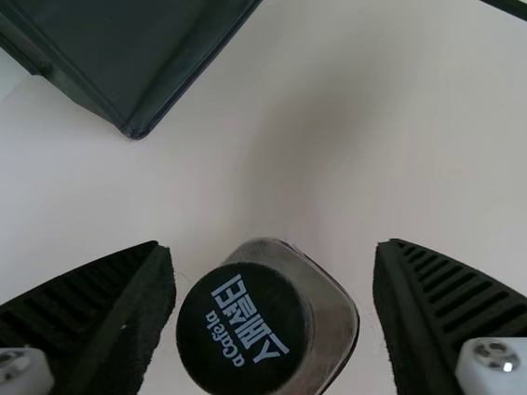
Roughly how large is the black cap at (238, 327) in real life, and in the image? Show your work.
True size ≈ 3.8 cm
Edges: (204, 276), (279, 387)
Size in pixels = sqrt((279 - 204)^2 + (387 - 276)^2) = 134 px
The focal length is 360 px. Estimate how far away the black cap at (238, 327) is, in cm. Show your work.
Depth = focal length * true size / size in pixels = 360 * 3.8 / 134 = 10.2 cm
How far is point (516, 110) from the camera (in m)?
0.289
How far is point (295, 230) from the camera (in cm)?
27.6
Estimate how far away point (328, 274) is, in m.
0.266
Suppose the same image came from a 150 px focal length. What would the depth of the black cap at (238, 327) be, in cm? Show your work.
Depth = focal length * true size / size in pixels = 150 * 3.8 / 134 = 4.3 cm
